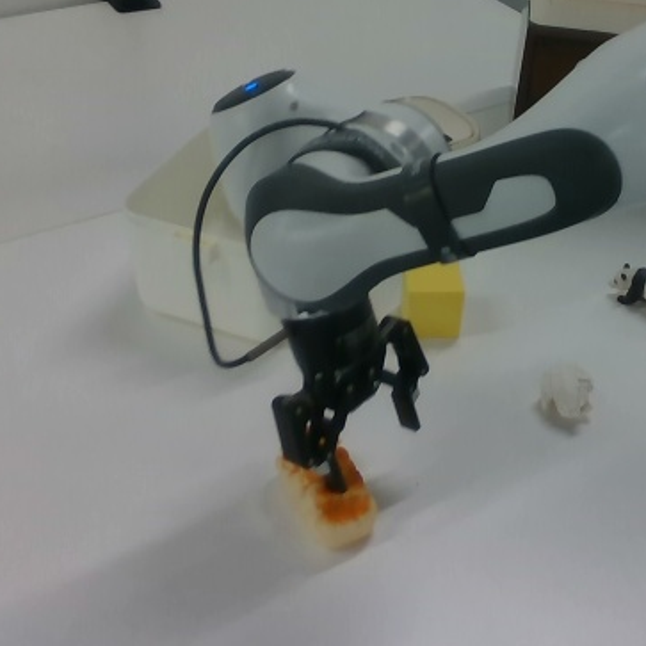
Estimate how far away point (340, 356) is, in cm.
85.4
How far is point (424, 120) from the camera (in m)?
0.77
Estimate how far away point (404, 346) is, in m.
0.94
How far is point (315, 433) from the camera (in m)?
0.90
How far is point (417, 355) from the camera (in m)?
0.94
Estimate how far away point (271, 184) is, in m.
0.69
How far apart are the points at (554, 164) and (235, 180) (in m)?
0.28
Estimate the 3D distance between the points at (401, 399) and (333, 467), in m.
0.09
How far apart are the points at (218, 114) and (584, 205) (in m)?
0.29
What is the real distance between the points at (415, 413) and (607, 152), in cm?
41.6
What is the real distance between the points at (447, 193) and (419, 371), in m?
0.34
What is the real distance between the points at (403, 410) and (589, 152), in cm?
42.5
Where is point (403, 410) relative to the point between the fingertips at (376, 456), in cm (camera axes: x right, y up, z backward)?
2.3, 3.7, -1.9
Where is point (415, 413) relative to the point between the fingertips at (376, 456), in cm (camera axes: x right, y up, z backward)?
3.4, 3.5, -1.2
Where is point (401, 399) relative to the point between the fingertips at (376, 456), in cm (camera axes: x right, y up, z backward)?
2.1, 4.7, -1.2
